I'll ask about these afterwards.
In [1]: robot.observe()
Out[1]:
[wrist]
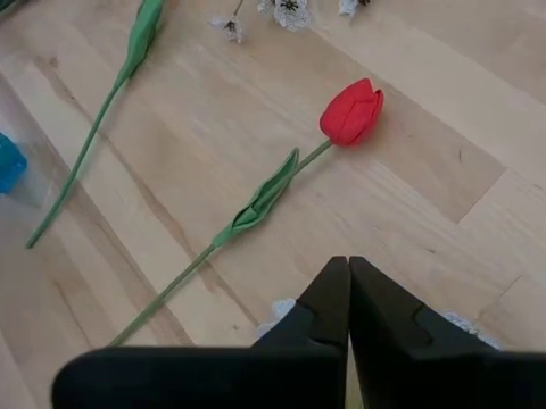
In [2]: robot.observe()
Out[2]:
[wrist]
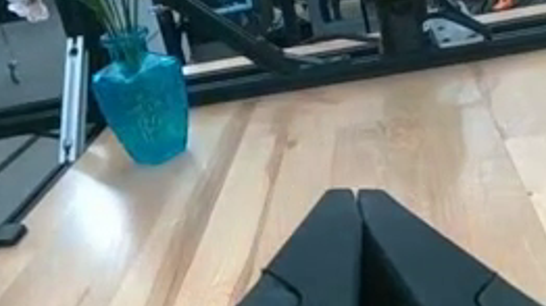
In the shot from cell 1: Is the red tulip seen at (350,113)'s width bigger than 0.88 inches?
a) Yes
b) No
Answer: a
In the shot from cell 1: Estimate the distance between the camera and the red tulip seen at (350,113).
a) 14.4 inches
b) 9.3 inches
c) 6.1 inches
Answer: b
